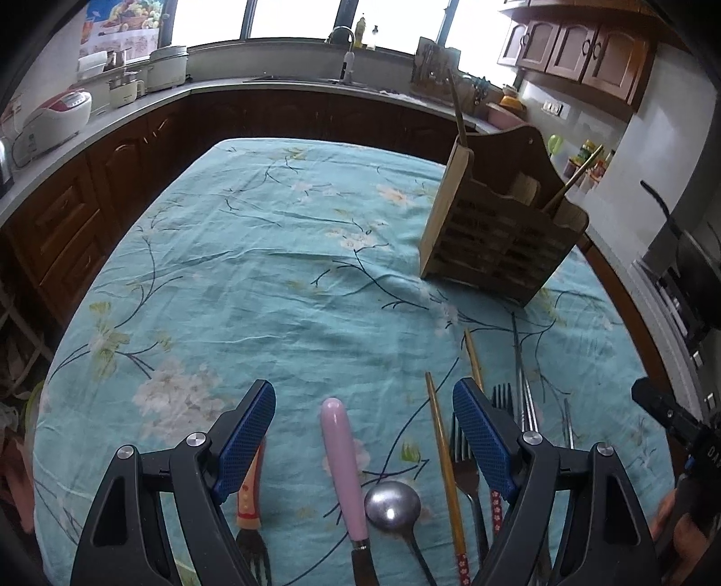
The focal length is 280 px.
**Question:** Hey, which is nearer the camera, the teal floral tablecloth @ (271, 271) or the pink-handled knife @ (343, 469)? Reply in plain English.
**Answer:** When the teal floral tablecloth @ (271, 271) and the pink-handled knife @ (343, 469) are compared by distance to the camera, the closer is the pink-handled knife.

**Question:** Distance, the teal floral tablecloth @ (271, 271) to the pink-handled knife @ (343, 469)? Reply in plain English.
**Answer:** Between the teal floral tablecloth @ (271, 271) and the pink-handled knife @ (343, 469), the distance is 0.179 m.

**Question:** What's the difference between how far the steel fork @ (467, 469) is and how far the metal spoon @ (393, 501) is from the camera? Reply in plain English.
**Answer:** Subtracting the depth of the metal spoon @ (393, 501) from that of the steel fork @ (467, 469) gives 0.022 m.

